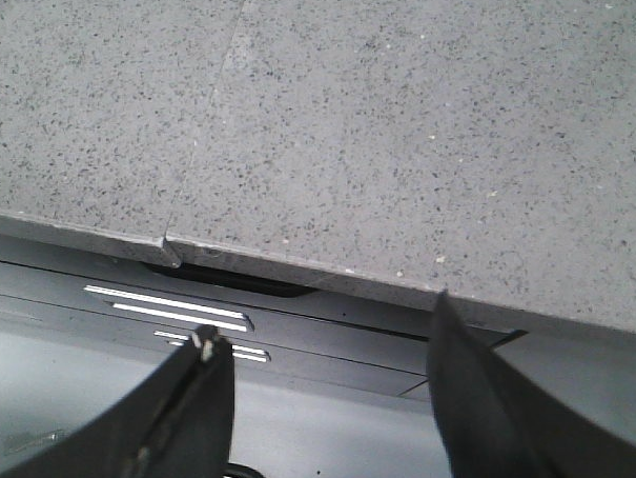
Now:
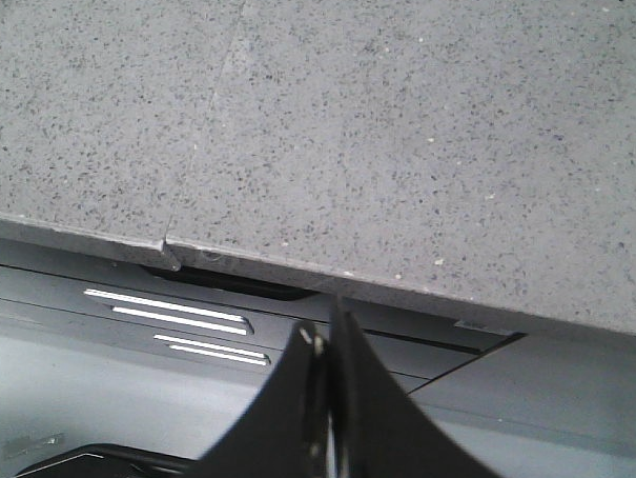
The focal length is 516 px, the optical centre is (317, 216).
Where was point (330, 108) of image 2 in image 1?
[331, 105]
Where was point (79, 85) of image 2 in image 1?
[79, 81]
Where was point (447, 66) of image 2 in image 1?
[449, 63]
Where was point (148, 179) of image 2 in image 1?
[148, 176]
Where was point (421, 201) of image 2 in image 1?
[422, 198]
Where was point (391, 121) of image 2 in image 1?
[392, 118]
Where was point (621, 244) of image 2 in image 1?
[624, 242]
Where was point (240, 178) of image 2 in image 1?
[240, 175]
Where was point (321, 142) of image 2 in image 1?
[322, 139]
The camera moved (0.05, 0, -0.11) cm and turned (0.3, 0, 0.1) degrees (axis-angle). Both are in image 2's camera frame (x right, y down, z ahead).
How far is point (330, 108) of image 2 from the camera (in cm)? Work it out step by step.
Match in image 1: (331, 105)
Lens distortion: small
Without the rotation = (331, 105) rotated by (-0.3, 0, -0.1) degrees = (331, 108)
Disparity in x = 331 − 330 = 1 px, too small to triangulate
Depth ≈ 29.8 cm
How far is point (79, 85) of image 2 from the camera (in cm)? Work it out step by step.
Match in image 1: (79, 81)
Lens distortion: small
Without the rotation = (79, 81) rotated by (-0.3, 0, -0.1) degrees = (79, 84)
Disparity in y = 84 − 85 = -1 px, too small to triangulate
Depth ≈ 30.2 cm
